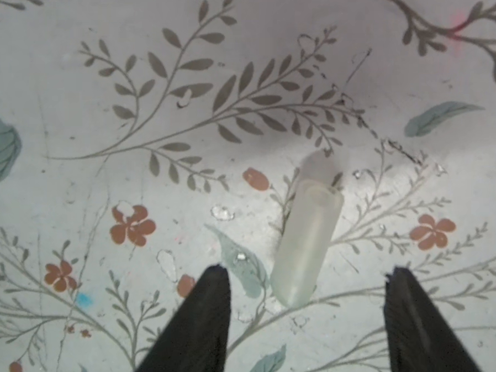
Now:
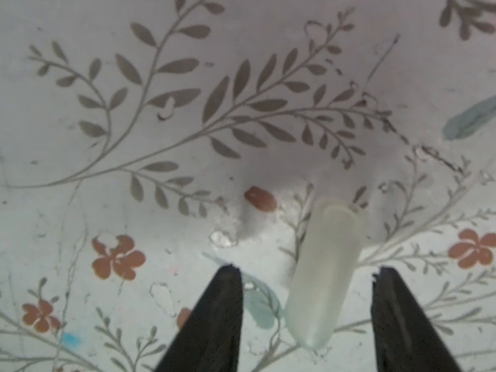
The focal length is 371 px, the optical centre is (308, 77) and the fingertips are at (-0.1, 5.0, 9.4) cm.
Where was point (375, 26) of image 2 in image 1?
[352, 41]
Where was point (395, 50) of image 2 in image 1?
[368, 60]
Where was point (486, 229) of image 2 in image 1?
[441, 215]
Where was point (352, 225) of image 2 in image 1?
[331, 206]
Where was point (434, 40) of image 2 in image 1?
[398, 55]
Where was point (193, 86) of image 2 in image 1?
[207, 81]
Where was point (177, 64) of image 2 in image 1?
[196, 63]
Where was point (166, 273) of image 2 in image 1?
[172, 241]
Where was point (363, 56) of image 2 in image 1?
[342, 64]
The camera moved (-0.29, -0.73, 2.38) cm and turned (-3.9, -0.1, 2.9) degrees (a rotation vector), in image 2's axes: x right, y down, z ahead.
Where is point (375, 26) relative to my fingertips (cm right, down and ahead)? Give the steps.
Match in image 1: (352, 41)
Lens distortion: small
Without the rotation = (352, 41) rotated by (3.9, 0.1, -2.9) degrees = (351, 13)
Parallax in x = 351 - 375 = -24 px
Pixels from centre = 351 - 308 = 43 px
Depth = (focal length × move right - pixels from centre × move ahead) / parallax = (371 × (-0.29) - 43 × 2.38) / (-24) = (-107.59 - 102.34) / (-24) = -209.93 / (-24) = 8.7 cm
Right of the camera = (x - centre x) × depth / focal length = (375 - 308) × 8.7 / 371 = 1.6 cm
Down from the camera = (y - centre y) × depth / focal length = (26 - 77) × 8.7 / 371 = -1.2 cm
Offset = (right, down, depth) - fingertips = (1.6, -1.2, 8.7) - (-0.1, 5.0, 9.4) = (1.7, -6.2, -0.7) cm
Would the fingertips close on that exact spot? no
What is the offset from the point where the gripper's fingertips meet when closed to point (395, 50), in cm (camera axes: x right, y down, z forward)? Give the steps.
Match in image 1: (368, 60)
Lens distortion: small
Without the rotation = (368, 60) rotated by (3.9, 0.1, -2.9) degrees = (367, 32)
Parallax in x = 367 - 395 = -28 px
Pixels from centre = 367 - 308 = 59 px
Depth = (focal length × move right - pixels from centre × move ahead) / parallax = (371 × (-0.29) - 59 × 2.38) / (-28) = (-107.59 - 140.42) / (-28) = -248.01 / (-28) = 8.9 cm
Right of the camera = (x - centre x) × depth / focal length = (395 - 308) × 8.9 / 371 = 2.1 cm
Down from the camera = (y - centre y) × depth / focal length = (50 - 77) × 8.9 / 371 = -0.6 cm
Offset = (right, down, depth) - fingertips = (2.1, -0.6, 8.9) - (-0.1, 5.0, 9.4) = (2.2, -5.6, -0.5) cm
Would the fingertips close on that exact spot? no
